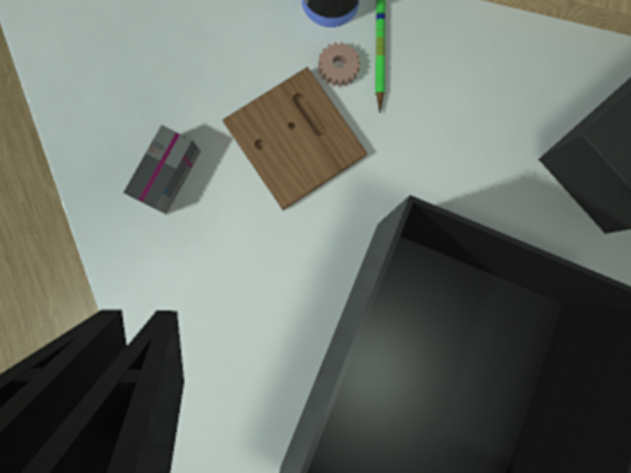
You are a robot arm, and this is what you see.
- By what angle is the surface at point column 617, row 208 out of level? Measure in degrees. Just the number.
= 90
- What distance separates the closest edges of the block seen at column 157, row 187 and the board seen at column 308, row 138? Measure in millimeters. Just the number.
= 30
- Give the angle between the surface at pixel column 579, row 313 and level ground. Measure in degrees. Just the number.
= 90
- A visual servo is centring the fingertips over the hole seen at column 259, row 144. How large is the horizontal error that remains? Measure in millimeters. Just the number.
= 132
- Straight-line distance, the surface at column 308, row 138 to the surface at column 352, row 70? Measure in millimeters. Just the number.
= 72
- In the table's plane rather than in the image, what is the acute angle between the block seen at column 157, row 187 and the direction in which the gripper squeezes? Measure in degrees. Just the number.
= 65
